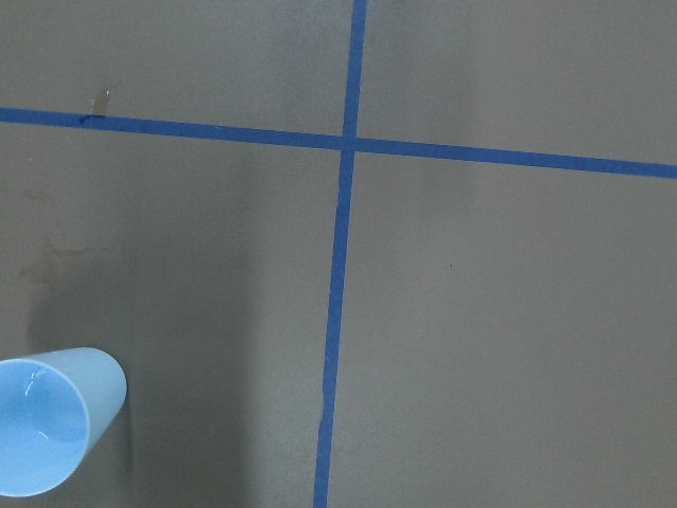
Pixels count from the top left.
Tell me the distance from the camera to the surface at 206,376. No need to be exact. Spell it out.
Thirty-six centimetres.
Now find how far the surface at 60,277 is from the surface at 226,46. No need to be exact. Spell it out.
Twenty-one centimetres.
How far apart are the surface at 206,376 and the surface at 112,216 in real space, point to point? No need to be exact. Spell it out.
Fourteen centimetres.
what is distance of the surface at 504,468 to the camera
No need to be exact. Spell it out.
Thirty-eight centimetres.
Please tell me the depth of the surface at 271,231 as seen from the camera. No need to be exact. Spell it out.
Thirty-six centimetres.
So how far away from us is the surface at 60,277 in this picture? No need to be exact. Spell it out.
Thirty-five centimetres.
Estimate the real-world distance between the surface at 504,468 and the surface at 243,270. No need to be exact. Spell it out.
Twenty-five centimetres.
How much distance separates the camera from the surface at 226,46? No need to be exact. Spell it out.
Thirty-six centimetres.
